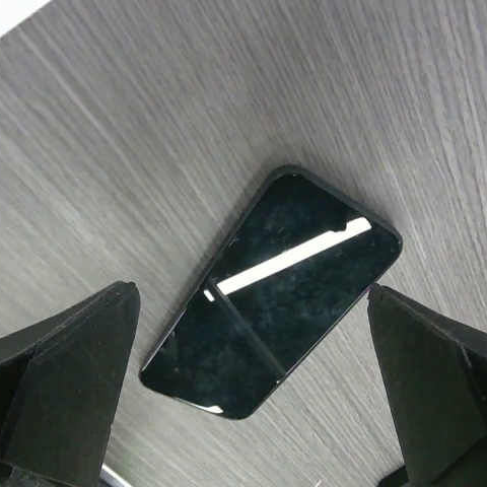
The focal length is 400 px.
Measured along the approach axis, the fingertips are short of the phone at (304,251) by 31mm.
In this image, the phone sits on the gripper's right.
